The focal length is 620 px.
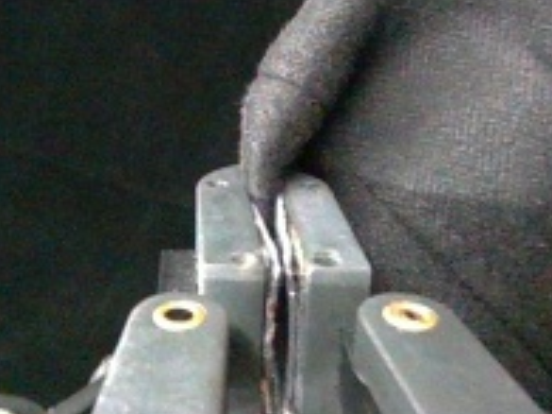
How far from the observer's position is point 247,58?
4.281 feet

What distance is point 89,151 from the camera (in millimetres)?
1202

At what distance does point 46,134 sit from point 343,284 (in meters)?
1.165

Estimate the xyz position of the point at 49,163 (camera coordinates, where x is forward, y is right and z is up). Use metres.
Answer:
(1.168, -0.448, 0.086)

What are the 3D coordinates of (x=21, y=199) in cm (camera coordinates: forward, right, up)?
(116.7, -50.6, 1.3)

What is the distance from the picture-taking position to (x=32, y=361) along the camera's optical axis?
130.8 cm

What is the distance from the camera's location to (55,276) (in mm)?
1262

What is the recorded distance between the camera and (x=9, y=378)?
129.8 cm

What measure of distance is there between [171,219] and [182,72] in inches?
12.85

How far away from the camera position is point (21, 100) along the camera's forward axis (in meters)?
1.101

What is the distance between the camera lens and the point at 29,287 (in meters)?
1.243

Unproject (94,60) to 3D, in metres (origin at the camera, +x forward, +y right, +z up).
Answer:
(1.143, -0.350, 0.281)

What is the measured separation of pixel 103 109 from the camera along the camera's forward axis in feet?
3.890

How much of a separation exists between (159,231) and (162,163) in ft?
0.516

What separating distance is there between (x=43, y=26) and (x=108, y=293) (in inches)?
23.18

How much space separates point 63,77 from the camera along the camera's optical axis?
112.6 cm
